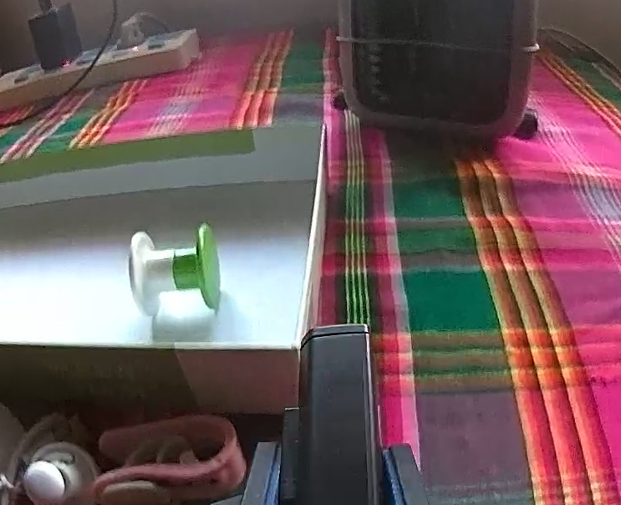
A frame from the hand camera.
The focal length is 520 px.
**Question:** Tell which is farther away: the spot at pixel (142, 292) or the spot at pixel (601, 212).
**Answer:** the spot at pixel (601, 212)

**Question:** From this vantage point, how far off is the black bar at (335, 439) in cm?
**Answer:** approx. 10.4 cm

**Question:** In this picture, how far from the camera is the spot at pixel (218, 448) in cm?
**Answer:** approx. 14.6 cm

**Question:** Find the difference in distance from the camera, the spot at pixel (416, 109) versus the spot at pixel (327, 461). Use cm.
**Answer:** approx. 19.9 cm

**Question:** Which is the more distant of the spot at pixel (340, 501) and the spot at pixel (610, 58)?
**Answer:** the spot at pixel (610, 58)

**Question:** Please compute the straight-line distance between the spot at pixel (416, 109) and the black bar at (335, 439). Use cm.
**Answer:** approx. 24.0 cm

